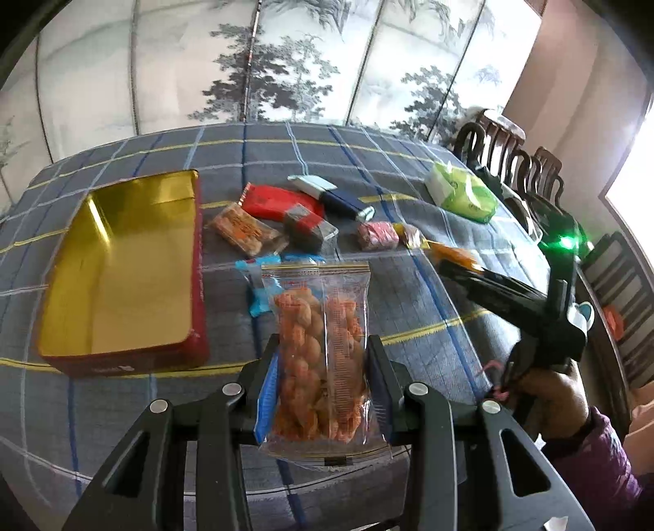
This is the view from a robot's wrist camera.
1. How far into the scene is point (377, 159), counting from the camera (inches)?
about 19.0 inches
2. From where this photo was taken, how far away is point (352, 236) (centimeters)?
about 31.8 centimeters
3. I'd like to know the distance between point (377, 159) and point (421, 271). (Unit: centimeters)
about 30.1 centimeters
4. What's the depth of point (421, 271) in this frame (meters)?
about 0.304 meters
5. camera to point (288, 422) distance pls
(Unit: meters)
about 0.091 meters
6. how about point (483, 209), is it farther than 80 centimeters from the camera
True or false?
false
